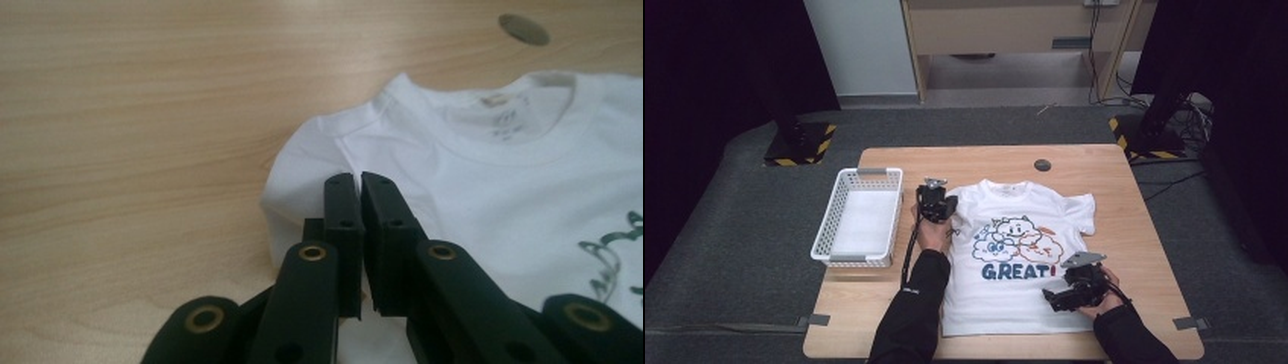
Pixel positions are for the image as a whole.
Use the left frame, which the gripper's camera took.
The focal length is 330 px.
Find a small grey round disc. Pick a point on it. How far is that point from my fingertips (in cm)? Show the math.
Where the fingertips would meet: pixel (349, 203), depth ≈ 11.4 cm
Small grey round disc: pixel (525, 28), depth ≈ 29.9 cm
Ahead = object depth − fingertip depth = 29.9 − 11.4 = 18.5 cm
Right of the fingertips ≈ 17.7 cm
Down from the fingertips ≈ -14.9 cm
Straight-line distance = √(ahead² + right² + down²) = √(18.5² + 17.7² + (-14.9)²) = 29.6 cm
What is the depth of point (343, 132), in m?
0.18
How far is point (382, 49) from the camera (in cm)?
24.0
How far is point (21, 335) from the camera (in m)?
0.11
